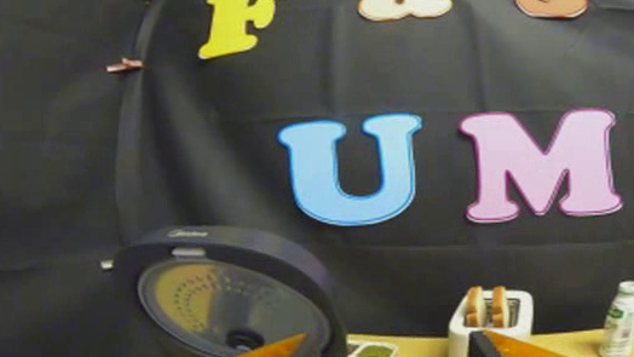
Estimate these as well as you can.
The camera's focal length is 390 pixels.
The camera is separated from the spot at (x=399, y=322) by 85.7 centimeters.
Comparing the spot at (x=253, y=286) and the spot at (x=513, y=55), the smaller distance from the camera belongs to the spot at (x=253, y=286).
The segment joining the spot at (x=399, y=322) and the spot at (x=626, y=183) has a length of 65.2 centimeters.
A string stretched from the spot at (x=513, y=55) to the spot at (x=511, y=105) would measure 14.0 centimeters.
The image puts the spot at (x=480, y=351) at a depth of 11.7 centimeters.
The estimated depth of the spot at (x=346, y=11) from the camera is 90.5 centimeters.
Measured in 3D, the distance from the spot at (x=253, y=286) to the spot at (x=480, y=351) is 26.2 centimeters.
